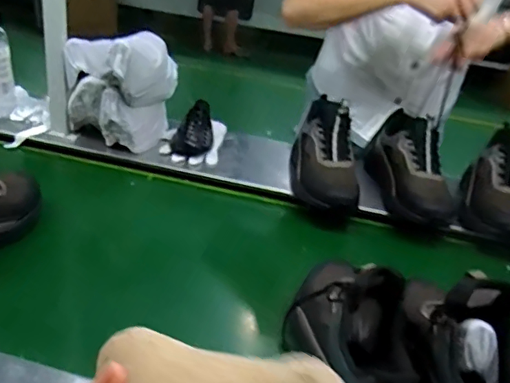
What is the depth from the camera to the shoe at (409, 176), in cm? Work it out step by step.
Opposite edges: (399, 108), (429, 228)
True size across the view ≈ 25.0 cm
Size in the image = √((429 − 399)² + (228 − 108)²) = 124 px
Focal length ≈ 500 px
Depth = focal length × true size / size in the image = 500 × 25.0 / 124 = 100.8 cm
